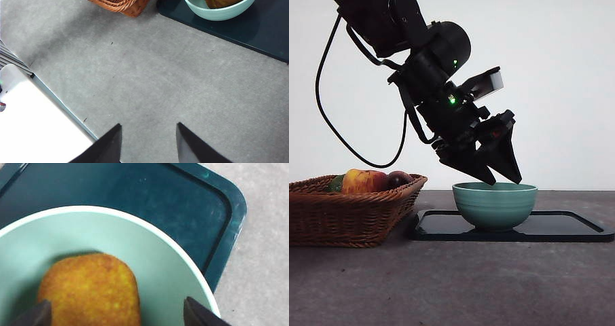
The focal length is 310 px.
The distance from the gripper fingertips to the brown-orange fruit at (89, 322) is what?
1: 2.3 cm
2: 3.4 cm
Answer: 1
